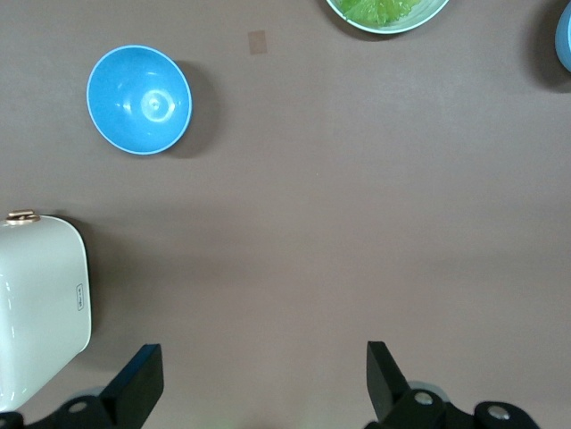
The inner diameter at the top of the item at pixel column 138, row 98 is 12.3 cm.
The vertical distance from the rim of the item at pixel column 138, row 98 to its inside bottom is 4.5 cm.
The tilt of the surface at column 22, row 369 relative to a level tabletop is 76 deg.
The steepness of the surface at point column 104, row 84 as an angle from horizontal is 58 deg.
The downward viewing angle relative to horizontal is 78 deg.
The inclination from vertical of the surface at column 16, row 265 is 0 deg.
